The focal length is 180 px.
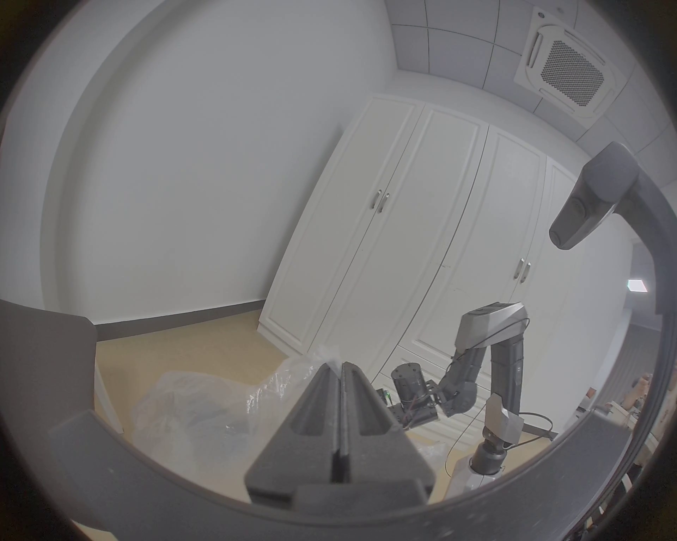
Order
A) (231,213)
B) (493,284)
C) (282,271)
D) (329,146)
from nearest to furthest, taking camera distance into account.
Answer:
(493,284) → (231,213) → (282,271) → (329,146)

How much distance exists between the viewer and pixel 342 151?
964mm

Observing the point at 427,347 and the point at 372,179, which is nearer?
the point at 427,347

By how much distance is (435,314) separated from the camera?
79.0 cm

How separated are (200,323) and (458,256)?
145.6 centimetres

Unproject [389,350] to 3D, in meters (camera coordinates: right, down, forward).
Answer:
(0.261, 0.406, 0.859)

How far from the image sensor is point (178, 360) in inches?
24.28

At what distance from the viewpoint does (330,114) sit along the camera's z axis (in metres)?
1.02

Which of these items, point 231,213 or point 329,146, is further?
point 329,146

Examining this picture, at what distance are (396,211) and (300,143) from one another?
2.373ft

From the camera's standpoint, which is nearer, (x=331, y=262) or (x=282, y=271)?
(x=331, y=262)

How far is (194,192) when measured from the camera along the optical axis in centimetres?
61.1

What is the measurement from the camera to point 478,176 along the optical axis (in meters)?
0.72

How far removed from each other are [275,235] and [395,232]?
0.80 meters

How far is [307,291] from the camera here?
1017 mm

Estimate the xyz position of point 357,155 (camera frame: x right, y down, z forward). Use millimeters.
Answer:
(113, -660, 933)

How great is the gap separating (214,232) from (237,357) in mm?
663

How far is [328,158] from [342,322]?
46.78 inches

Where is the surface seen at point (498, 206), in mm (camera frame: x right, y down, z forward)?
(789, -315, 684)

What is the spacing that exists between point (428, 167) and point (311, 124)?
2.483 ft

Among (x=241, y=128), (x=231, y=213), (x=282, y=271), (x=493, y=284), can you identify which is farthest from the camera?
(x=282, y=271)

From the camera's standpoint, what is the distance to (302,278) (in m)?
1.03

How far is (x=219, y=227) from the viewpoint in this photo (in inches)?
31.72
